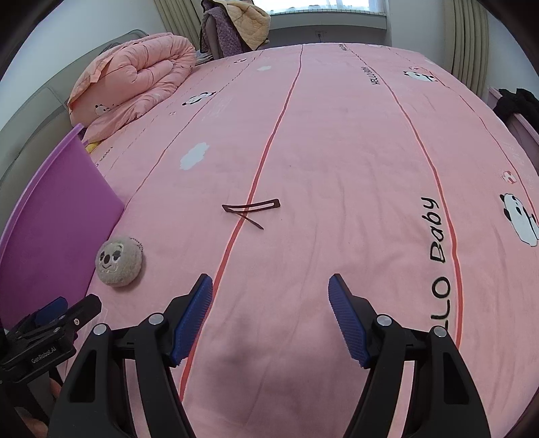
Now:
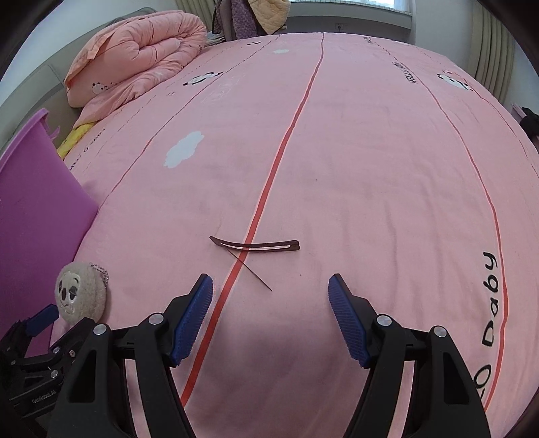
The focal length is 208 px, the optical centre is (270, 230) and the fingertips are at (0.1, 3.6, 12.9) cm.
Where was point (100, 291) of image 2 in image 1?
[138, 254]
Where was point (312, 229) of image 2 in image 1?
[288, 193]
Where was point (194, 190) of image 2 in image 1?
[207, 181]
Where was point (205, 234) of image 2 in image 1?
[218, 204]
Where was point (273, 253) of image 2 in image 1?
[264, 210]
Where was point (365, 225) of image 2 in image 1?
[323, 188]
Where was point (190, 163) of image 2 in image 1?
[202, 165]
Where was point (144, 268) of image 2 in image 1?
[173, 234]
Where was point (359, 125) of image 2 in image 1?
[323, 125]
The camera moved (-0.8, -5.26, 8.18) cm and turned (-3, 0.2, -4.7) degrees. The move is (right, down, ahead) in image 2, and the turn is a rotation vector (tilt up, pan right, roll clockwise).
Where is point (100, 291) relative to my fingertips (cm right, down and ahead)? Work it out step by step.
In image 1: (138, 254)
Lens distortion: too large to triangulate
Depth by eye ≈ 13.9 cm
Right of the camera ≈ -16.0 cm
Down from the camera ≈ 5.8 cm
From the fingertips = (right, down, depth) − fingertips = (-16.0, 5.8, 13.9) − (0.1, 3.6, 12.9) = (-16.1, 2.2, 1.0) cm
Between the fingers? no
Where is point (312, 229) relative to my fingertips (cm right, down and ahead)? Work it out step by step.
In image 1: (288, 193)
Lens distortion: small
With the camera's turn undone = (288, 193) rotated by (3, -0.2, 4.7) degrees = (291, 183)
Disparity in y = 183 − 229 = -46 px
Pixels from centre = 183 − 230 = -47 px
Depth = (focal length × move down − pixels from centre × move ahead) ÷ disparity = (208 × (-5.26) − (-47) × 8.18) ÷ (-46) = (-1094.08 − (-384.46)) ÷ (-46) = -709.62 ÷ (-46) = 15.4 cm
Right of the camera = (x − centre x) × depth ÷ focal length = (312 − 270) × 15.4 ÷ 208 = 3.1 cm
Down from the camera = (y − centre y) × depth ÷ focal length = (229 − 230) × 15.4 ÷ 208 = -0.1 cm
From the fingertips = (right, down, depth) − fingertips = (3.1, -0.1, 15.4) − (0.1, 3.6, 12.9) = (3.0, -3.7, 2.5) cm
Between the fingers? no
